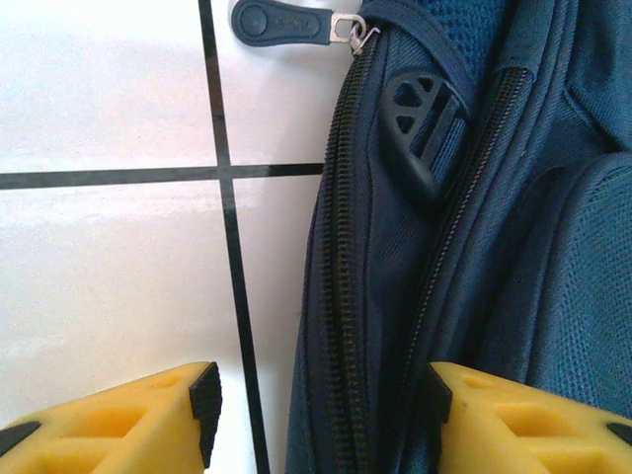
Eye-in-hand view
### Is the camera more than 6 cm away from the spot at (181,22)?
yep

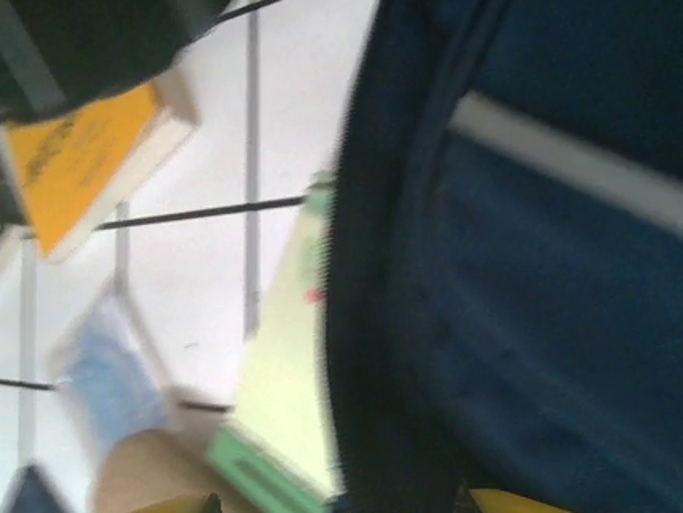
### Is the camera more than 20 cm away from the spot at (262,282)?
yep

